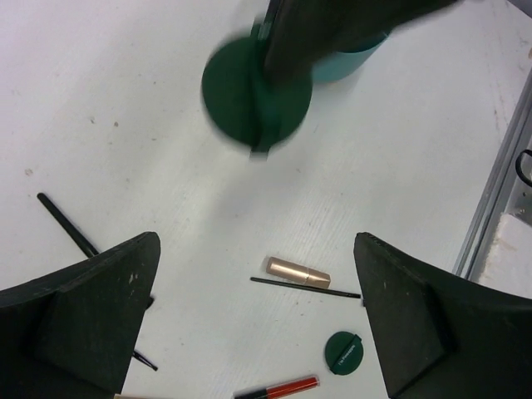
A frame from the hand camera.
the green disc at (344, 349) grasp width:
2 inches.
